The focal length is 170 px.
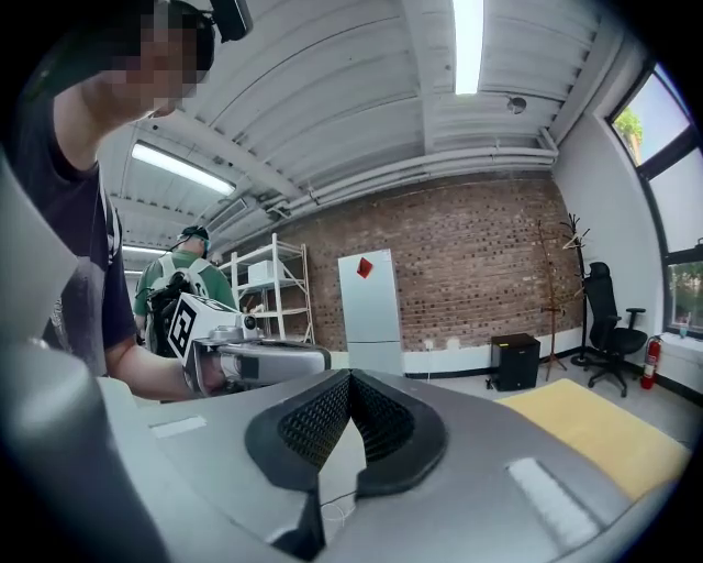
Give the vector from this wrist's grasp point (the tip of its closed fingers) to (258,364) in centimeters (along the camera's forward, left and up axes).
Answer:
(1.3, 7.1, -1.2)

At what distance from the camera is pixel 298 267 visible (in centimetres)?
250.2

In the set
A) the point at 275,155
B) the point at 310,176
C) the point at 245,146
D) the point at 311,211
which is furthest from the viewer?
the point at 311,211

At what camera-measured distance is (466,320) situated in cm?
169.6

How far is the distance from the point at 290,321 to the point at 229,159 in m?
2.372

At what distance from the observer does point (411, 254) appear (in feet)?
6.426

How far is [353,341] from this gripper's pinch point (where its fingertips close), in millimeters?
1526

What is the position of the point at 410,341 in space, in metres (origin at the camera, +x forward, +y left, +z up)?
(1.937, -0.712, -0.691)

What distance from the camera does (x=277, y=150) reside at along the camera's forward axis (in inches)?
58.20

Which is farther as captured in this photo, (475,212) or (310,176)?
(310,176)

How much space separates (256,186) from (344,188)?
1324 mm

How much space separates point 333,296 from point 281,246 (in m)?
0.981

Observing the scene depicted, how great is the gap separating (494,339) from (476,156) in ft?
6.862

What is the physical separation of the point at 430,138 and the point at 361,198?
1168mm

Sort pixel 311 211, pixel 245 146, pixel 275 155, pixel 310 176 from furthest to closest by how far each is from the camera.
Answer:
pixel 311 211
pixel 310 176
pixel 275 155
pixel 245 146

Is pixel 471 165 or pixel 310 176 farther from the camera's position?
pixel 310 176

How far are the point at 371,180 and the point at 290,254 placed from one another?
1.536 meters

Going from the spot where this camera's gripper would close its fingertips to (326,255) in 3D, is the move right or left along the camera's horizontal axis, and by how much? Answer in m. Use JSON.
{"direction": "left", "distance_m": 0.373}

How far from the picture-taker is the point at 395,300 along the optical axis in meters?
1.433

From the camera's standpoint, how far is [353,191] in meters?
1.964

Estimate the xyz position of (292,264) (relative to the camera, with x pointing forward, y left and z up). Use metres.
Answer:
(2.533, 0.952, 0.335)

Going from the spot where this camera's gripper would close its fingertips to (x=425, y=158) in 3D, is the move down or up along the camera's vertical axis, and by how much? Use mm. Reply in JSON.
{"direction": "up", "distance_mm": 1443}

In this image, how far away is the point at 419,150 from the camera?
171.7 cm

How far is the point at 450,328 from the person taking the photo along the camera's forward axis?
5.777 feet

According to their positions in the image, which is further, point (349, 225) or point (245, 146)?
point (349, 225)

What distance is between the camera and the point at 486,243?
5.307 ft

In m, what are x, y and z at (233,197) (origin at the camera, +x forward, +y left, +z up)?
(2.087, 1.865, 1.380)
